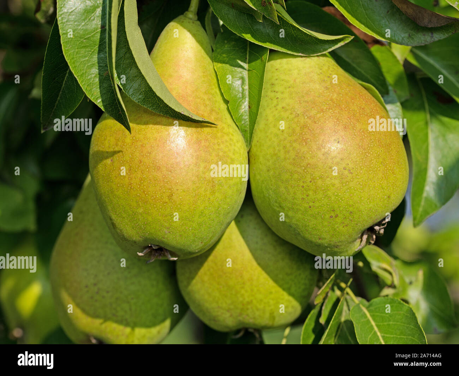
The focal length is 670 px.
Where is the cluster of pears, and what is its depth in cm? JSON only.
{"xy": [221, 213], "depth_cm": 30.0}
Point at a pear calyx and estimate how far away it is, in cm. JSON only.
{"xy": [157, 253], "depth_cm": 31.2}
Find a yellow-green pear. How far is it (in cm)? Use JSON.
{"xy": [172, 159], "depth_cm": 28.4}
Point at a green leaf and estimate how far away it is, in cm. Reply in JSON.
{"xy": [241, 78], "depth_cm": 30.7}
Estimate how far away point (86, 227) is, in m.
0.36
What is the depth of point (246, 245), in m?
0.33
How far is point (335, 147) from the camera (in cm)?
29.3
